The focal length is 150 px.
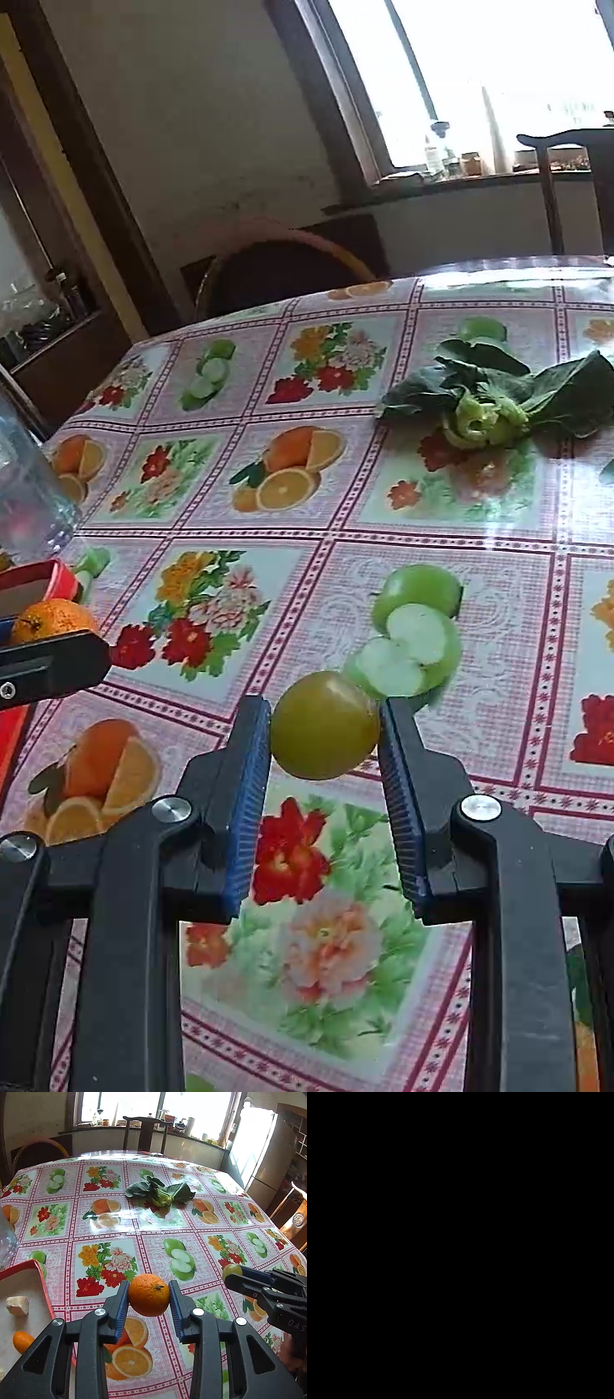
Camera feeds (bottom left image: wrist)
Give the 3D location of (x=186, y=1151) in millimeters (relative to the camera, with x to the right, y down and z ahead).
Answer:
(381, -1052, 1357)

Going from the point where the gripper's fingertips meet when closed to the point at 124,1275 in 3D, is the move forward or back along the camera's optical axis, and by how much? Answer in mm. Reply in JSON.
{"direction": "forward", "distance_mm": 76}

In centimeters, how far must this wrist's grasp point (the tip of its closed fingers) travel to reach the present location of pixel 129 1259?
10.2

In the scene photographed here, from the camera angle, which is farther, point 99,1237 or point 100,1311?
point 99,1237

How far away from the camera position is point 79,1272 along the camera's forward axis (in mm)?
194

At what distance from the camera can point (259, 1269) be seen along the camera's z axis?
0.269 meters

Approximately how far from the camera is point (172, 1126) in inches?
45.29

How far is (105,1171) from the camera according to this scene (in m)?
0.336

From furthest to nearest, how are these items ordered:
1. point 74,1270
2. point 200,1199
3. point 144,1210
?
point 200,1199
point 144,1210
point 74,1270

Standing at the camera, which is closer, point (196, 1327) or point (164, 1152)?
point (196, 1327)

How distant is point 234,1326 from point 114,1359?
5.69 inches

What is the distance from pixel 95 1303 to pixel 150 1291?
0.113 m

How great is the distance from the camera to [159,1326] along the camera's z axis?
16.9cm

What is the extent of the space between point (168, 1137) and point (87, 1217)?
144.2 centimetres

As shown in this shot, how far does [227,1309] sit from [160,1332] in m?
0.118

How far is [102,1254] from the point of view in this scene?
0.729 feet

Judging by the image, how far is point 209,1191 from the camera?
16.03 inches

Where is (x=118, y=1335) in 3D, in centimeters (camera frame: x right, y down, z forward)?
(-1.9, 4.9, 6.7)

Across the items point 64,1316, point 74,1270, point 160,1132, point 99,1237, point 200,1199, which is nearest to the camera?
point 64,1316

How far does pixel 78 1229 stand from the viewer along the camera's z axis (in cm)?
24.5

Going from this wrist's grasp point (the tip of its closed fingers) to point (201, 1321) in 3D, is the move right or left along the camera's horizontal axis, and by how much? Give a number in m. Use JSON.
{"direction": "right", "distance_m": 0.031}

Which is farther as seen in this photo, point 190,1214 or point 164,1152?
point 164,1152

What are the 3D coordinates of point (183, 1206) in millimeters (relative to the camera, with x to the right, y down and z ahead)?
(75, -96, 348)

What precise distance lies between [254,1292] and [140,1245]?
18.8 cm

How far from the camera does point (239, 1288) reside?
0.128 m

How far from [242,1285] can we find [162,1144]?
144.2 cm

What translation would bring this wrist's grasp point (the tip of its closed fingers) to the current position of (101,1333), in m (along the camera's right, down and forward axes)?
(-0.022, 0.011, -0.066)
